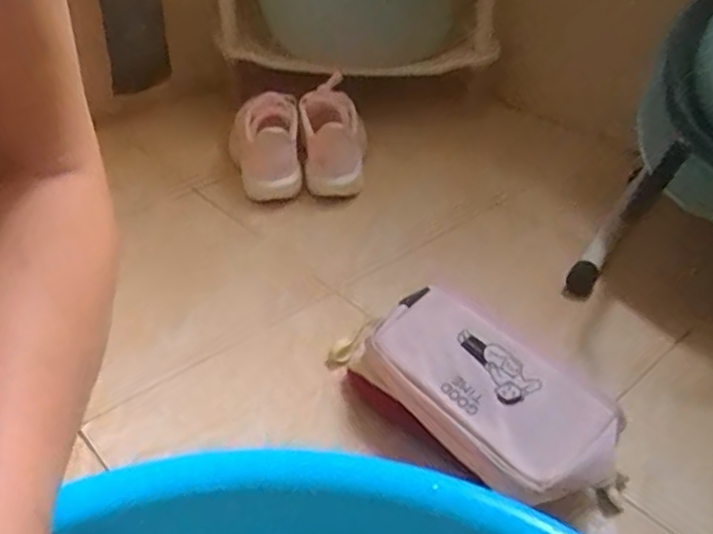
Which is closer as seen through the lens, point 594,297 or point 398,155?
point 594,297

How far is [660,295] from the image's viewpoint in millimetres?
901

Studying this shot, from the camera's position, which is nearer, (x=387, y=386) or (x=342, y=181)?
(x=387, y=386)

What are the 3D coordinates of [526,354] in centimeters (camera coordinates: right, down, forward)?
(14.3, 7.4, 55.6)

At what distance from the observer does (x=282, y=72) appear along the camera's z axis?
1067 millimetres

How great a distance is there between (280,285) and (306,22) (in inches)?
19.26

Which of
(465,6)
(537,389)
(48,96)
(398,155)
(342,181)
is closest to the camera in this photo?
(48,96)

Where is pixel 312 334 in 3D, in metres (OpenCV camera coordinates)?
(-0.045, 0.069, 0.685)

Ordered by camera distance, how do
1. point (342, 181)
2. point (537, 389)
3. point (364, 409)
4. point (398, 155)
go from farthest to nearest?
point (398, 155) > point (342, 181) > point (364, 409) > point (537, 389)

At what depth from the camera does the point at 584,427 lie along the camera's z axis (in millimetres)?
508

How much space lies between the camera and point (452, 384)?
1.816ft

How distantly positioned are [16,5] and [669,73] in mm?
662

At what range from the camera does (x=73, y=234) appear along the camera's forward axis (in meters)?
0.297

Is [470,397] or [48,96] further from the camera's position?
[470,397]

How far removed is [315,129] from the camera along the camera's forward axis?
35.38 inches

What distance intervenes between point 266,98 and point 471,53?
32.9 cm

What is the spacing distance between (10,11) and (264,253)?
571 mm

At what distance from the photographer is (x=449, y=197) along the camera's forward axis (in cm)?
110.4

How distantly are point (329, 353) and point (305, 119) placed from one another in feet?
1.235

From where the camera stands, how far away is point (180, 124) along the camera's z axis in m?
1.183

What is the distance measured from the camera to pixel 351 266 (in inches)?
31.40

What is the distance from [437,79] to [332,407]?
716 mm

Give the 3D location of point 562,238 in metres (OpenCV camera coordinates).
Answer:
(0.276, -0.038, 0.888)
